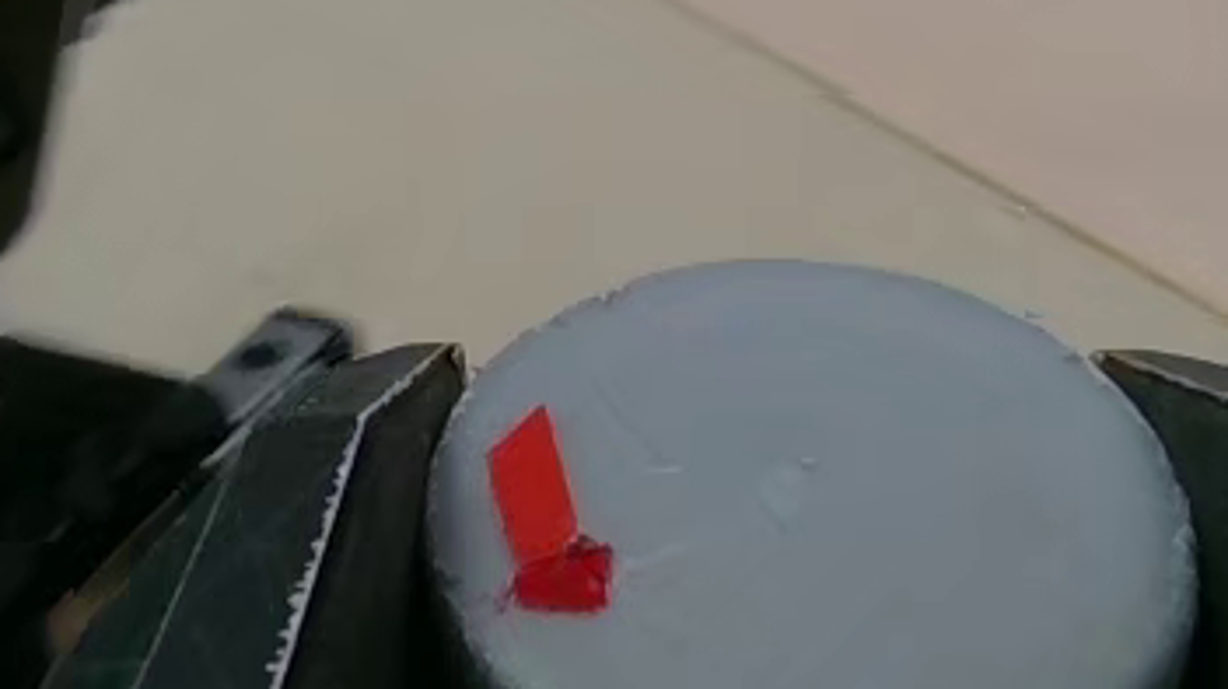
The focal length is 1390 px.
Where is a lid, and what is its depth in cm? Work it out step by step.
Position in the image: (809, 540)
Edge pixels: (442, 587), (1191, 587)
Size in the image = 1191 − 442 = 749 px
Real size ≈ 4.2 cm
Depth = focal length × real size / size in the image = 1390 × 4.2 / 749 = 7.8 cm
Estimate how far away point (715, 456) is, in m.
0.085
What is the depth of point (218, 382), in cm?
15.3
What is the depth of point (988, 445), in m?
0.086
